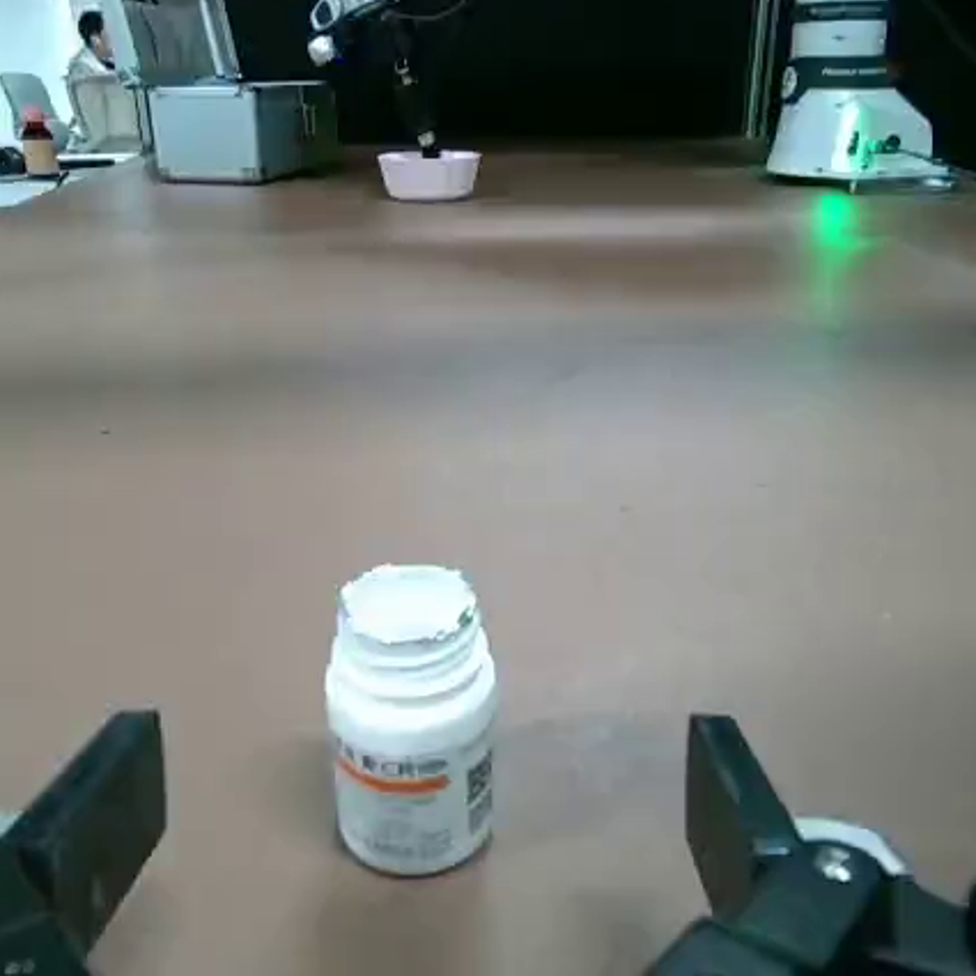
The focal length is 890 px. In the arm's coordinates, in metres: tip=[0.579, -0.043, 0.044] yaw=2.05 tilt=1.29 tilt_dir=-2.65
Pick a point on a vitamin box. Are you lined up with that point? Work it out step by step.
Vitamin box: at (409, 724)
Where the gripper would land if lowered straight down: (442, 901)
Offset right in the image ≈ -0.004 m
Offset up in the image ≈ 0.007 m
Image right, in the arm's axes = (cos(yaw), sin(yaw)) = (cos(2.05), sin(2.05)) = (-0.461, 0.887)
Image up, in the arm's axes = (-sin(yaw), cos(yaw)) = (-0.887, -0.461)
Move = offset right × image right + offset up × image up = -0.004 × (-0.461, 0.887) + 0.007 × (-0.887, -0.461) = (-0.004, -0.007) m
Goal = tip + move = (0.579, -0.043) + (-0.004, -0.007) = (0.575, -0.050) m
Distance to move = √((-0.004)² + (-0.007)²) = 0.008 m
Lined up (within 0.02 m)? 0.008 < 0.02, so yes
